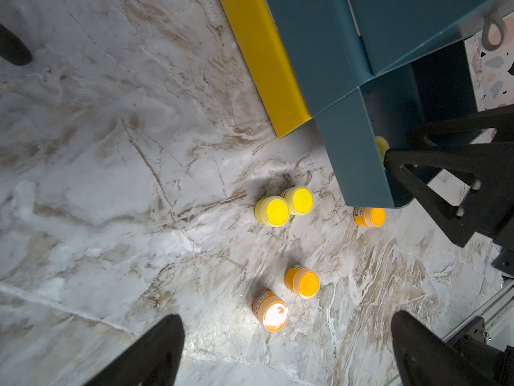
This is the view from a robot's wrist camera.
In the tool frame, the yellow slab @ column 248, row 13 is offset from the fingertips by 3.8 cm to the left, 14.8 cm up and 21.1 cm forward.
